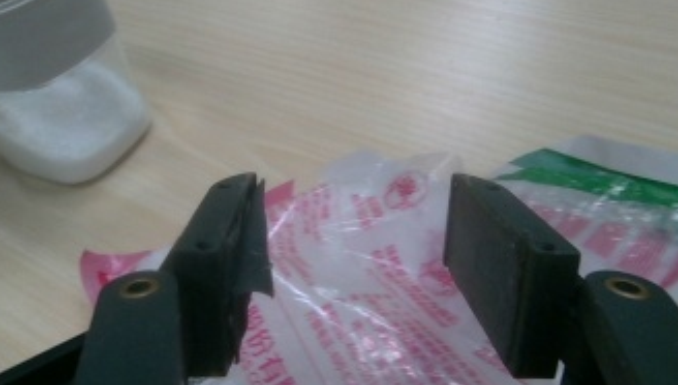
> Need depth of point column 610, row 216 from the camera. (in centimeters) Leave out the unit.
22.6
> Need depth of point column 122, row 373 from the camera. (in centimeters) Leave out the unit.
5.0
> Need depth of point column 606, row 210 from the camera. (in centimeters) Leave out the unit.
22.8
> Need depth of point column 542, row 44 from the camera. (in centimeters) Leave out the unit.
33.0
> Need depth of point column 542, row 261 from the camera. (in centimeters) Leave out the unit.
7.1
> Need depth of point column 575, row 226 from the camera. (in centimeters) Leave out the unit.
22.2
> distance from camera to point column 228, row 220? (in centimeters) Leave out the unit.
7.9
